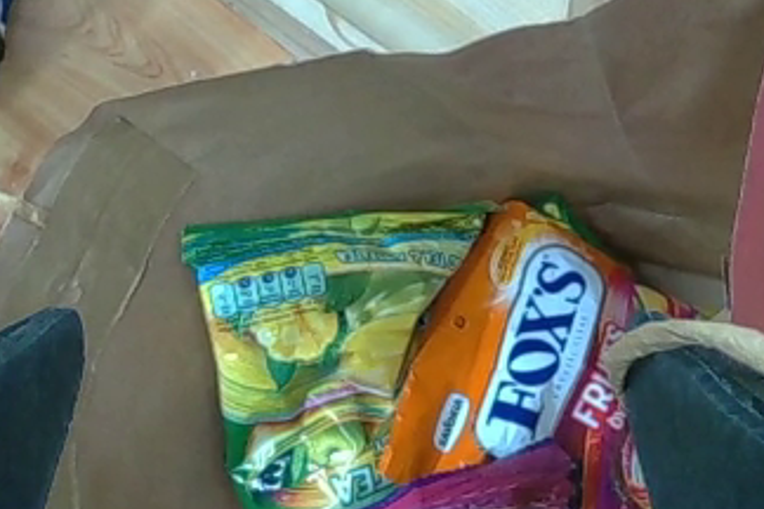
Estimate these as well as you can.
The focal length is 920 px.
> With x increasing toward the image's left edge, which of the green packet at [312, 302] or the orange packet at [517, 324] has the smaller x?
the orange packet
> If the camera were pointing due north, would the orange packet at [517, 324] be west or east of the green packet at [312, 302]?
east
